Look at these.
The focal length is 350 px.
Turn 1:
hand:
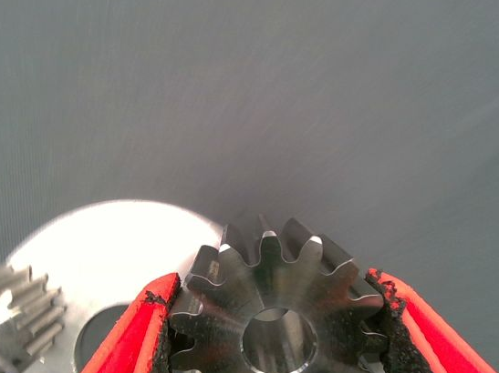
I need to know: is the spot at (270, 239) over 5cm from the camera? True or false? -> True
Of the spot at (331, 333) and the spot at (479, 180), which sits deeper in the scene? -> The spot at (479, 180)
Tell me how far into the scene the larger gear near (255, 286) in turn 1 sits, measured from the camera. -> About 7.6cm
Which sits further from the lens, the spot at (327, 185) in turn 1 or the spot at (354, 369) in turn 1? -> The spot at (327, 185) in turn 1
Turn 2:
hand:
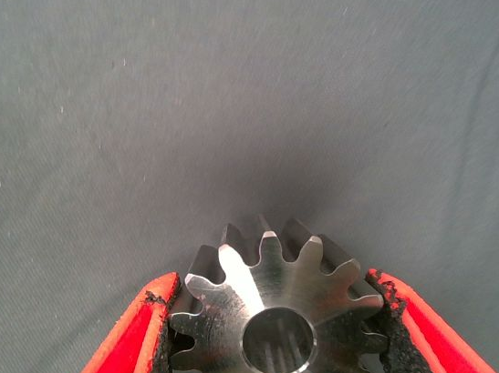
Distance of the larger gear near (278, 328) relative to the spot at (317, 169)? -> About 7.1cm
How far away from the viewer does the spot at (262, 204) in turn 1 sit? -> About 16.3cm
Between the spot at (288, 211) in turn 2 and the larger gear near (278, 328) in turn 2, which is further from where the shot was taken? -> The spot at (288, 211) in turn 2
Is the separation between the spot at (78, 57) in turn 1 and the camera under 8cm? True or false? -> False
